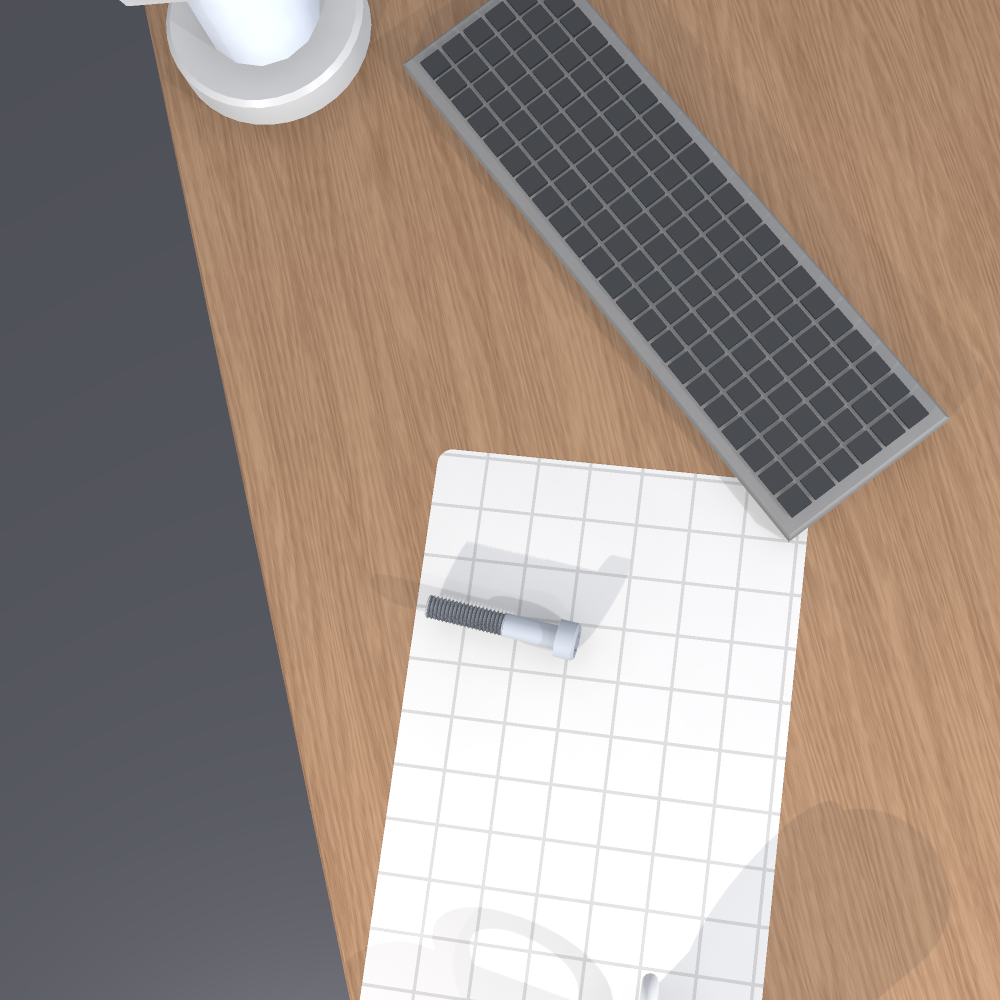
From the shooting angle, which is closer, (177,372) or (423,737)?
(423,737)

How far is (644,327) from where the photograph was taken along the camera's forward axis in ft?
3.54

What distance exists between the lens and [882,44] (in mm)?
1119

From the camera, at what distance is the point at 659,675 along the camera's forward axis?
1046mm

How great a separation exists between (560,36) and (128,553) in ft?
3.05

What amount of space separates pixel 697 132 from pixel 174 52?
375 millimetres

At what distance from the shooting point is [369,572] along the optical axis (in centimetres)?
108.6

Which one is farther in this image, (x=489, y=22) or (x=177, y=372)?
(x=177, y=372)

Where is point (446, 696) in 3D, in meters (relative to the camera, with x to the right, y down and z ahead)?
(-0.035, 0.129, 1.061)

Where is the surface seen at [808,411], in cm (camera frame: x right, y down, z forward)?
(20.0, -5.7, 105.3)

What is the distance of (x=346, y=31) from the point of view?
1136 mm

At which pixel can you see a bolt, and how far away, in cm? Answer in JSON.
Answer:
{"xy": [508, 625], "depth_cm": 104.6}

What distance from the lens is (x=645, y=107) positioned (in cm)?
111.3

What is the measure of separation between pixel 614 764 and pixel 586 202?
1.240ft

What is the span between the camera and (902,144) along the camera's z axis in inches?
43.37

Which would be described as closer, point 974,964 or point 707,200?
point 974,964

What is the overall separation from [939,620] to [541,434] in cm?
28.5

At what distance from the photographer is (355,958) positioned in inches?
40.68
